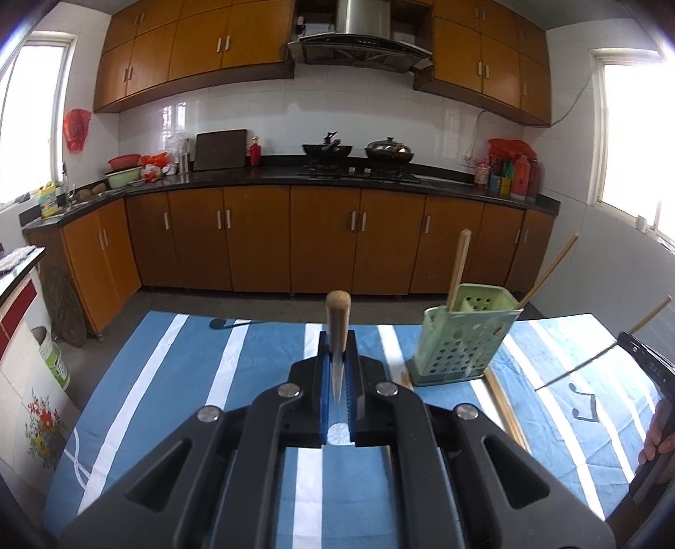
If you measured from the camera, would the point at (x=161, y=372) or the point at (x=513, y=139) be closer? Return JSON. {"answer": "point at (x=161, y=372)"}
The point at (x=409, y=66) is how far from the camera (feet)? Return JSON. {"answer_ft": 4.4}
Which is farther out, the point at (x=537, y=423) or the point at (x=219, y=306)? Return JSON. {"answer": "point at (x=219, y=306)"}
